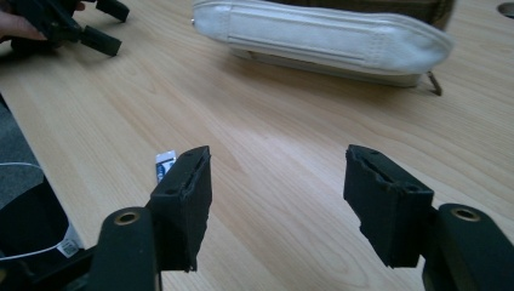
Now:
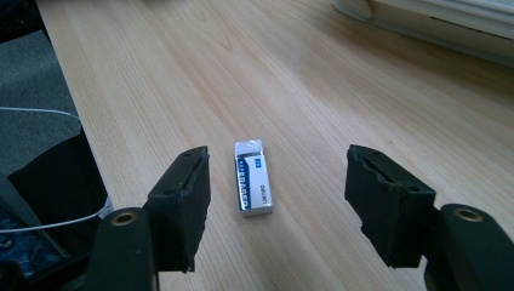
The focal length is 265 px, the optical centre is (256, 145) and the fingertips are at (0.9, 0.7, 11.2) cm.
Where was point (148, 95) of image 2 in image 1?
[92, 134]
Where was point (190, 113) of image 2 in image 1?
[126, 142]
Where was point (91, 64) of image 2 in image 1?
[44, 119]
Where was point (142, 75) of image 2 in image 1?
[87, 121]
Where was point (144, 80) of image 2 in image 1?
[89, 124]
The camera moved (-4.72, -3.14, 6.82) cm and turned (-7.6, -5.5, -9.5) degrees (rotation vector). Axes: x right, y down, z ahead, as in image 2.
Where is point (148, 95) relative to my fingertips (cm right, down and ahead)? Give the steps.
Same point in image 1: (92, 134)
Lens distortion: small
With the camera's turn undone = (92, 134) rotated by (7.6, 5.5, 9.5) degrees = (129, 76)
Shift in x = 129 - 148 = -19 px
Pixels from centre = 129 - 256 = -127 px
Depth = (focal length · move right - pixels from centre · move ahead) / shift = (265 · (-4.72) - (-127) · 6.82) / (-19) = (-1250.8 - (-866.14)) / (-19) = -384.66 / (-19) = 20.2 cm
Right of the camera = (x - centre x) · depth / focal length = (148 - 256) · 20.2 / 265 = -8.2 cm
Down from the camera = (y - centre y) · depth / focal length = (95 - 145) · 20.2 / 265 = -3.8 cm
Offset = (right, down, depth) - fingertips = (-8.2, -3.8, 20.2) - (0.9, 0.7, 11.2) = (-9.1, -4.5, 9.0) cm
Between the fingers? no
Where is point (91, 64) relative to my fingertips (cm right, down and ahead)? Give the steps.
Same point in image 1: (44, 119)
Lens distortion: small
With the camera's turn undone = (44, 119) rotated by (7.6, 5.5, 9.5) degrees = (87, 54)
Shift in y = 54 - 64 = -10 px
Pixels from centre = 54 - 145 = -91 px
Depth = (focal length · move down - pixels from centre · move ahead) / shift = (265 · (-3.14) - (-91) · 6.82) / (-10) = (-832.1 - (-620.62)) / (-10) = -211.48 / (-10) = 21.1 cm
Right of the camera ≈ -13.3 cm
Down from the camera ≈ -6.5 cm
Offset = (right, down, depth) - fingertips = (-13.3, -6.5, 21.1) - (0.9, 0.7, 11.2) = (-14.2, -7.2, 9.9) cm
Between the fingers? no
